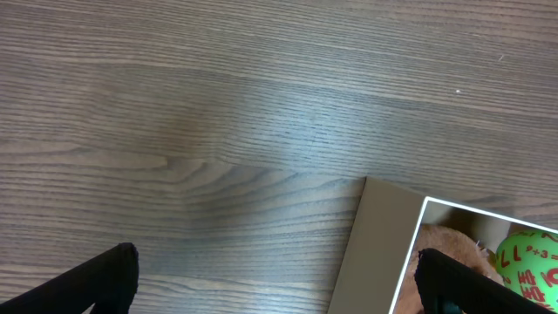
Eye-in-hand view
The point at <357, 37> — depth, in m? Around 0.293 meters.
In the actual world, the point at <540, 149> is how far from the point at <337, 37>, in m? Roughly 0.267 meters in a straight line.
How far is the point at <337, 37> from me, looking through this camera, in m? It's roughly 0.291 meters from the lens.
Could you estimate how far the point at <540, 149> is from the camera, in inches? The point at <540, 149> sits about 12.6 inches away.
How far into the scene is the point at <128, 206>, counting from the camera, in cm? I'd estimate 28.3 centimeters.
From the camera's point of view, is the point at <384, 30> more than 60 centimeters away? no
